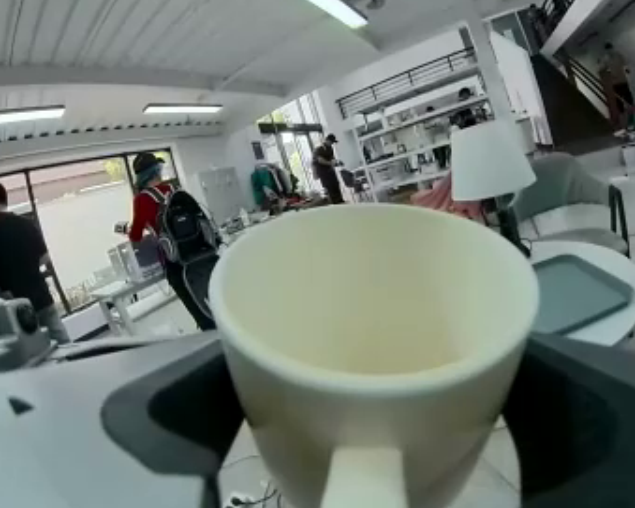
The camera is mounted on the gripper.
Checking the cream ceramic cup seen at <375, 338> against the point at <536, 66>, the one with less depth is the cream ceramic cup seen at <375, 338>.
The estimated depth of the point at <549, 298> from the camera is forty-three centimetres.
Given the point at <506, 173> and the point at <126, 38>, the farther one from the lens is the point at <126, 38>.
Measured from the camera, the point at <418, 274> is ten centimetres away.
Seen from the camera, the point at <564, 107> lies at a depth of three hundred fifty-six centimetres.
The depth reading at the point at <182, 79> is three hundred nine centimetres.
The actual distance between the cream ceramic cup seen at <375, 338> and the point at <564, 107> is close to six hundred twenty-five centimetres.
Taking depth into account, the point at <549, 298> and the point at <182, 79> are four hundred twelve centimetres apart.
